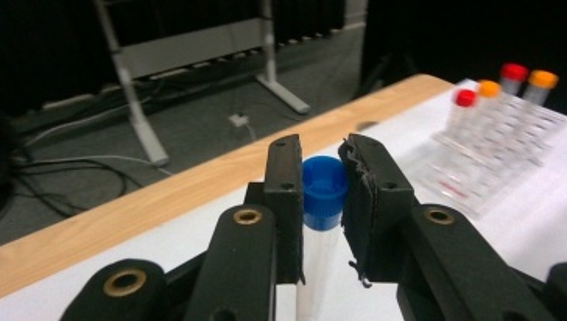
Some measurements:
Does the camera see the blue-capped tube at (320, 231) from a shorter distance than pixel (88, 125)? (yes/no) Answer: Yes
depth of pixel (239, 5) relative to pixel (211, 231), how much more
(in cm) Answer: 156.5 centimeters
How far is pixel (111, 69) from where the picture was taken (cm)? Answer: 192.3 centimeters
